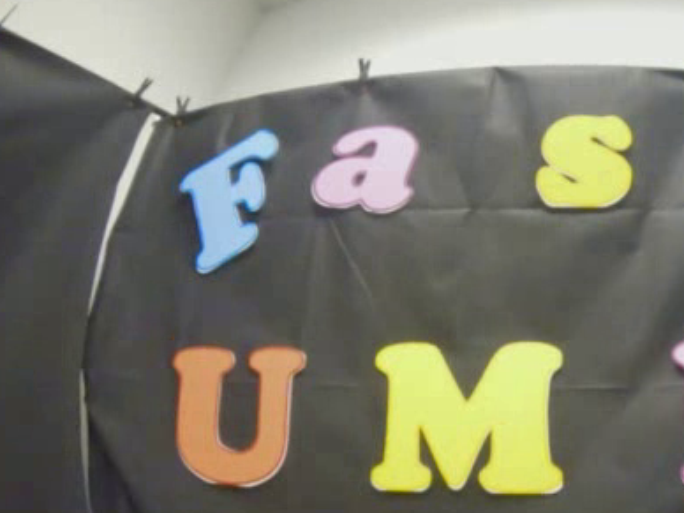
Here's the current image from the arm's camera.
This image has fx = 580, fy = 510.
- Depth to pixel (609, 194), please. A rough figure will do.
- It's about 106 cm away.
- camera to pixel (533, 434) distance pls
A rough figure will do.
- I'd estimate 94 cm.
- Need depth of pixel (510, 397) from the camera. A rough figure will do.
- The camera is 98 cm from pixel (510, 397).
- Estimate the distance that separates pixel (494, 69) and pixel (205, 483). A rough figure will do.
- Around 119 cm, point to point.
- Order pixel (494, 69) and pixel (503, 409) by distance to the camera: which is closest?
- Pixel (503, 409) is closest.
- Find the depth of pixel (205, 483). A rough figure will do.
- 112 cm, roughly.
- Is the separation between pixel (349, 337) and the camera under 49 cm?
- no
